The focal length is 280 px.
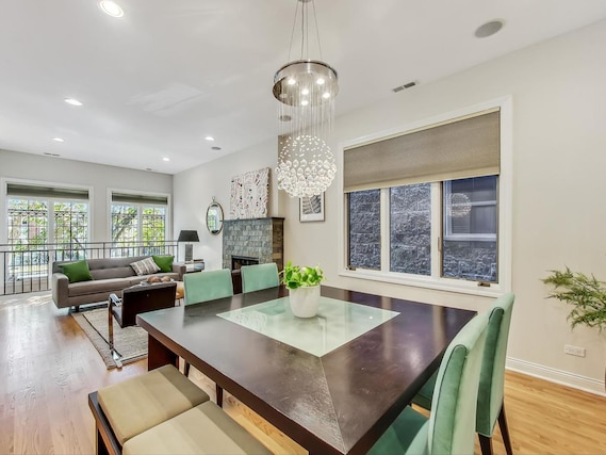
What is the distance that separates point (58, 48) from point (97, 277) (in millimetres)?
3953

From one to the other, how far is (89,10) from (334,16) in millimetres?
1795

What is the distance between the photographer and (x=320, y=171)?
7.86 feet

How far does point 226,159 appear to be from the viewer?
19.1 feet

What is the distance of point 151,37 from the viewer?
7.49ft

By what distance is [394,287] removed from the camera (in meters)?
3.37

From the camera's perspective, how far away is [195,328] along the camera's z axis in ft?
5.11

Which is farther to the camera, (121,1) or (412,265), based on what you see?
(412,265)

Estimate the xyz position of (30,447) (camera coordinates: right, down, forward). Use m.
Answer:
(-1.68, 1.35, 1.66)

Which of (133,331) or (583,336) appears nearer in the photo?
(583,336)

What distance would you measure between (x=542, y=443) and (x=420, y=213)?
2.12 m

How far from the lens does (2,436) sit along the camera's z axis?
173 cm

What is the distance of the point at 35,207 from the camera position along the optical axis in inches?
223

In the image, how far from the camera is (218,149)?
543 centimetres

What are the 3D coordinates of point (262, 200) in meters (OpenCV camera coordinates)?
(-0.72, -0.47, 4.88)

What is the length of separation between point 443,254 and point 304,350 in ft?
7.70

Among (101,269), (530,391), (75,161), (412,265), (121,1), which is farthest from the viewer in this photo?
(75,161)

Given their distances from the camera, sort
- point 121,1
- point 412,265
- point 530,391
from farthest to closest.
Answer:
point 412,265, point 530,391, point 121,1

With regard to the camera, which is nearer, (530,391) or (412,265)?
(530,391)

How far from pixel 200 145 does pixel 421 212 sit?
401 centimetres

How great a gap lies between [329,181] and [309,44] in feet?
3.91

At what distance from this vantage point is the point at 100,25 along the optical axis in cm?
213

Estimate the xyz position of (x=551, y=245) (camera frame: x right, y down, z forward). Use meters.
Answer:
(2.09, 0.15, 2.45)
